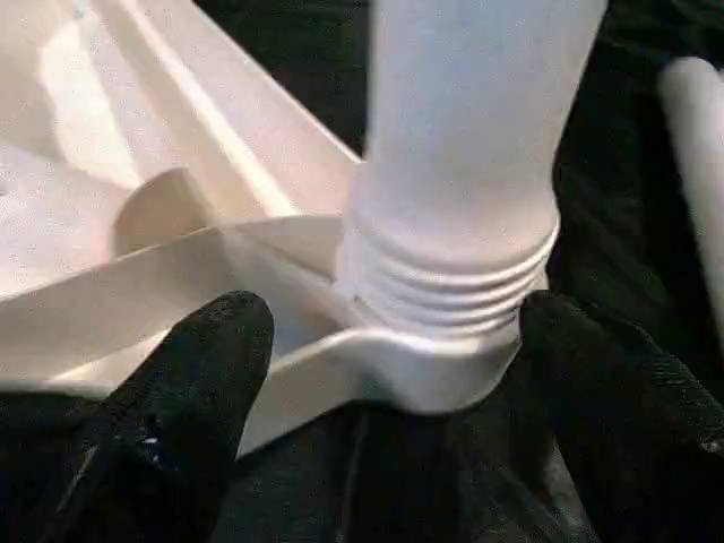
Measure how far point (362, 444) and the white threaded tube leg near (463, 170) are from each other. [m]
~0.086m
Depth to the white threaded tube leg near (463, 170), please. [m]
~0.083m
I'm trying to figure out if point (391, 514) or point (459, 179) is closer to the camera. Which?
point (459, 179)
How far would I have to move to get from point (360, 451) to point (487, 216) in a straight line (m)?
~0.080m
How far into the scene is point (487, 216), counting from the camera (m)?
~0.087m
